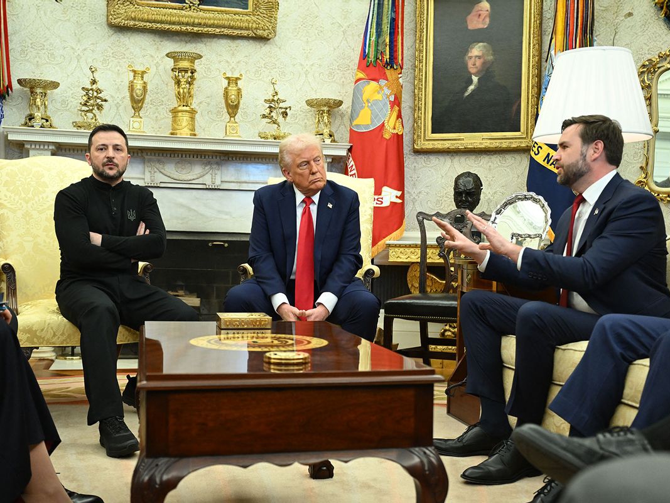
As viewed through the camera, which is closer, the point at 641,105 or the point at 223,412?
the point at 223,412

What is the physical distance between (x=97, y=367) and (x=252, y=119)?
3.25m

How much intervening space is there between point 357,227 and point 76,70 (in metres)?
2.99

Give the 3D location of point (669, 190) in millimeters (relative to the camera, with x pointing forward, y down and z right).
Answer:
(5460, -444, 2452)

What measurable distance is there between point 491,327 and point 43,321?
78.1 inches

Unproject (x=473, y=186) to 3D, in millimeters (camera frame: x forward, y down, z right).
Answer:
(5330, -465, 988)

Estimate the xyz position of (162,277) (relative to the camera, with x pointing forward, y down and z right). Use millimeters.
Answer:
(5440, 190, -1254)

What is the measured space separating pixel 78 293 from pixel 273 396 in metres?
1.88

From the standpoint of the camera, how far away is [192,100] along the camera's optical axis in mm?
5627

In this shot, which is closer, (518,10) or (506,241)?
(506,241)

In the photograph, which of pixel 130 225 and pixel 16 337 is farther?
pixel 130 225

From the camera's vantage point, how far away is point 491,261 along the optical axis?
309 centimetres

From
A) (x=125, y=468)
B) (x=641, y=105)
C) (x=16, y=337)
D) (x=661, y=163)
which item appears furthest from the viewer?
(x=661, y=163)

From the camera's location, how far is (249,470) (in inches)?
109

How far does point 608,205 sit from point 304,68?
143 inches

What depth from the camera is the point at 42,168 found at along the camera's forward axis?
4054 millimetres

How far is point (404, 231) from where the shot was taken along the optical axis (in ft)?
19.7

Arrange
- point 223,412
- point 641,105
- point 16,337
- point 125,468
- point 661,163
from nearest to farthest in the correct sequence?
point 223,412, point 16,337, point 125,468, point 641,105, point 661,163

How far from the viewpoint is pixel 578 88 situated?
363 centimetres

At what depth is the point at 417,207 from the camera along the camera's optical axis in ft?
20.0

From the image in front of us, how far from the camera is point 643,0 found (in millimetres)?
5620

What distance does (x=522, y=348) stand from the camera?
9.15ft

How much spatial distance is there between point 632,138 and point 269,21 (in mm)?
3143
